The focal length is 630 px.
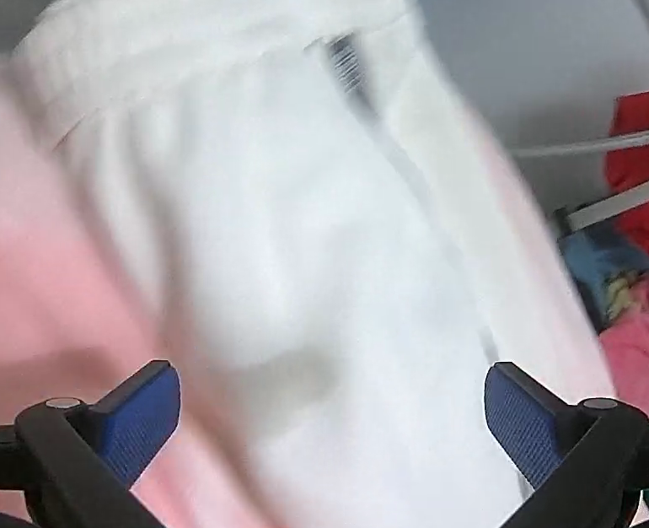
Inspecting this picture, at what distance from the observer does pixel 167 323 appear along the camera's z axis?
22.0 centimetres

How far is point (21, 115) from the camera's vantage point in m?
0.21

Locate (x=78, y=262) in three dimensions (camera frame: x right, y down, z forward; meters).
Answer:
(-0.086, 0.000, 0.210)

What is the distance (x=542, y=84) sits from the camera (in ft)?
5.25

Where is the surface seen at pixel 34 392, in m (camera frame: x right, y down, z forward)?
(-0.091, 0.041, 0.181)

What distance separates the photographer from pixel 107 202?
0.22m

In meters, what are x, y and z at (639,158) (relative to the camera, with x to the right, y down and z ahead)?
(0.682, -0.220, 1.234)

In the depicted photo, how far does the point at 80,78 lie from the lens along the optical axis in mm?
215

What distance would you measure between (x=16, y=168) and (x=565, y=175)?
1.54 m

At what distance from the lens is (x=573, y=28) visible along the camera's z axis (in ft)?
4.96

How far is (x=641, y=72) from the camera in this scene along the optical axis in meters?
1.46

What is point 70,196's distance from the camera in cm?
21.7

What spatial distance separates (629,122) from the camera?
127.5cm
